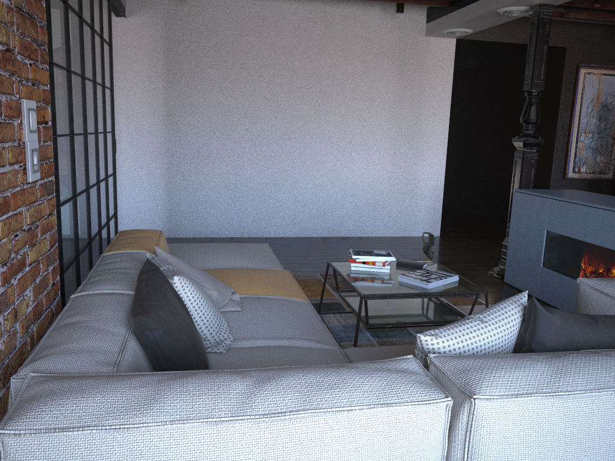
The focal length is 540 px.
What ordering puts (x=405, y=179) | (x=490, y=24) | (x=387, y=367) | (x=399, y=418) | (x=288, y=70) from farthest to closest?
(x=405, y=179), (x=288, y=70), (x=490, y=24), (x=387, y=367), (x=399, y=418)

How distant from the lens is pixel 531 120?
4.74m

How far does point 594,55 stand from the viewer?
22.6 feet

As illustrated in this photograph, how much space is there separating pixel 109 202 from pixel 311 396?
12.5 ft

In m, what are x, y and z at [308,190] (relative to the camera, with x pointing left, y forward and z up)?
(-0.01, 6.45, 0.48)

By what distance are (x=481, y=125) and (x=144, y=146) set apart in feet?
18.0

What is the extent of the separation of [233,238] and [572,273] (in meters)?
3.65

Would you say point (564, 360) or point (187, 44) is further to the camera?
point (187, 44)

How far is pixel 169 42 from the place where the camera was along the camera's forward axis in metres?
5.83

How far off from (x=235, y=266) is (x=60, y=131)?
4.36 ft

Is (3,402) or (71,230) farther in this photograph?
(71,230)

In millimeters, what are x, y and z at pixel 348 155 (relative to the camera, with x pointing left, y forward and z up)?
(-496, 6471, 893)

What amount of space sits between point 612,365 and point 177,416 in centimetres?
118

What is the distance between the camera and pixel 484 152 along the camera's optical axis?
8.70 metres

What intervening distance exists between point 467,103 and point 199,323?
8236mm

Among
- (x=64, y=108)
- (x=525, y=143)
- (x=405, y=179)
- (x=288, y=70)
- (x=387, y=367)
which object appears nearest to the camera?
(x=387, y=367)

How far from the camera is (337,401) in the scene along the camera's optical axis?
127 centimetres

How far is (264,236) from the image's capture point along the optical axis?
645cm

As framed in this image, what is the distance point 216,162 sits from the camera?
6.17m

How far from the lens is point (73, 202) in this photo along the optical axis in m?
3.30

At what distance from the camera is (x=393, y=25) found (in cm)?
629

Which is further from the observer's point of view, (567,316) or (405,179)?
(405,179)

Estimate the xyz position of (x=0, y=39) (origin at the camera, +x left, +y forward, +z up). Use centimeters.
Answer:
(84, 149, 53)
